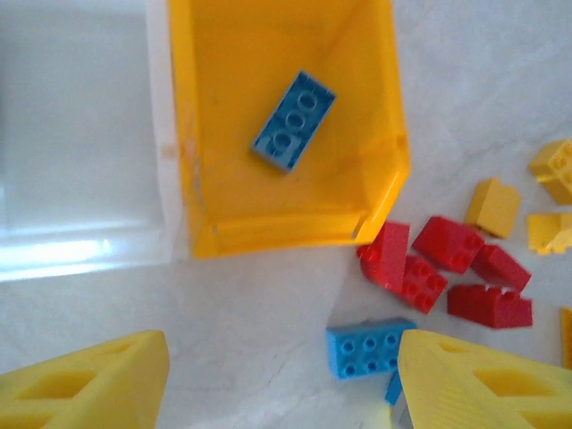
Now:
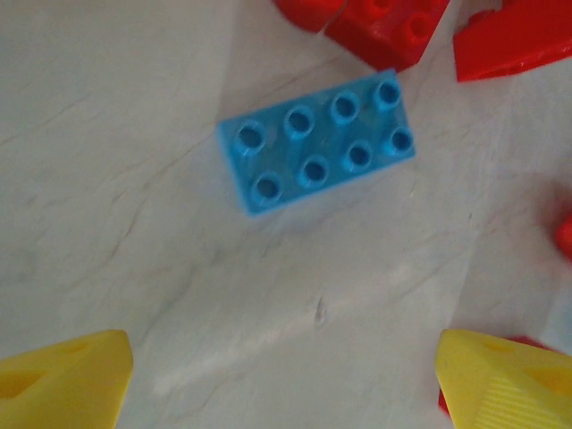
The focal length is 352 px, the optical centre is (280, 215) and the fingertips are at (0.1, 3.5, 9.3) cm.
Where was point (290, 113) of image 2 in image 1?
[366, 339]
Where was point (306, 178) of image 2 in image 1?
[367, 368]
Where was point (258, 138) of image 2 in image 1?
[351, 348]
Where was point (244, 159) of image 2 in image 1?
[342, 354]
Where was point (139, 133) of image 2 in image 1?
[291, 326]
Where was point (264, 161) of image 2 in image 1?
[351, 356]
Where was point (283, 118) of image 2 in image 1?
[363, 340]
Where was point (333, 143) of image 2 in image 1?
[382, 354]
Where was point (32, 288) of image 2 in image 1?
[230, 394]
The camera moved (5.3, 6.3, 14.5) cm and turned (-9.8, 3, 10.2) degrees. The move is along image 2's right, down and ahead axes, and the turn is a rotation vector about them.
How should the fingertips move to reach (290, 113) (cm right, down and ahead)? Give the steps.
Same point in image 1: (366, 339)
Lens distortion: small
With the camera's turn undone = (366, 339) rotated by (9.8, -3, -10.2) degrees = (358, 259)
Parallax in y = 259 − 113 = 146 px
Pixels from centre = 259 − 215 = 44 px
Depth = (focal length × move down − pixels from centre × move ahead) ÷ parallax = (352 × 6.3 − 44 × 14.5) ÷ 146 = (2217.6 − 638) ÷ 146 = 1579.6 ÷ 146 = 10.8 cm
Right of the camera = (x − centre x) × depth ÷ focal length = (290 − 280) × 10.8 ÷ 352 = 0.3 cm
Down from the camera = (y − centre y) × depth ÷ focal length = (113 − 215) × 10.8 ÷ 352 = -3.1 cm
From the fingertips = (right, down, depth) − fingertips = (0.3, -3.1, 10.8) − (0.1, 3.5, 9.3) = (0.2, -6.6, 1.5) cm
Between the fingers? no
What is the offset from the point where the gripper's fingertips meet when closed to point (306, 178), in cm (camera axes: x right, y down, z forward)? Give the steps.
Same point in image 1: (367, 368)
Lens distortion: small
With the camera's turn undone = (367, 368) rotated by (9.8, -3, -10.2) degrees = (363, 285)
Parallax in y = 285 − 178 = 107 px
Pixels from centre = 285 − 215 = 70 px
Depth = (focal length × move down − pixels from centre × move ahead) ÷ parallax = (352 × 6.3 − 70 × 14.5) ÷ 107 = (2217.6 − 1015) ÷ 107 = 1202.6 ÷ 107 = 11.2 cm
Right of the camera = (x − centre x) × depth ÷ focal length = (306 − 280) × 11.2 ÷ 352 = 0.8 cm
Down from the camera = (y − centre y) × depth ÷ focal length = (178 − 215) × 11.2 ÷ 352 = -1.2 cm
From the fingertips = (right, down, depth) − fingertips = (0.8, -1.2, 11.2) − (0.1, 3.5, 9.3) = (0.7, -4.7, 1.9) cm
Between the fingers? no
